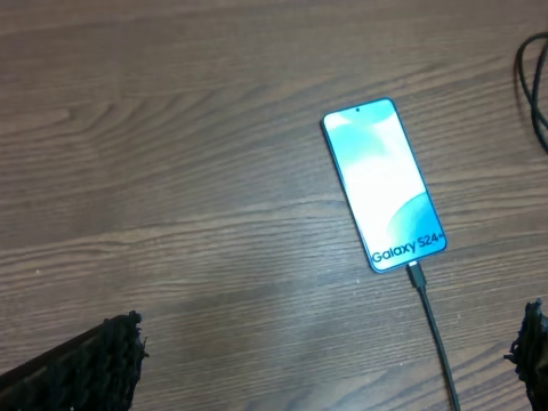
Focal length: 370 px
Q: By how much should the gripper move forward to bring its tips level with the phone seen at (384, 186)?
A: About 24.9 cm
Q: aim check on the phone seen at (384, 186), tolerance 5 cm
(Y/N)
A: N
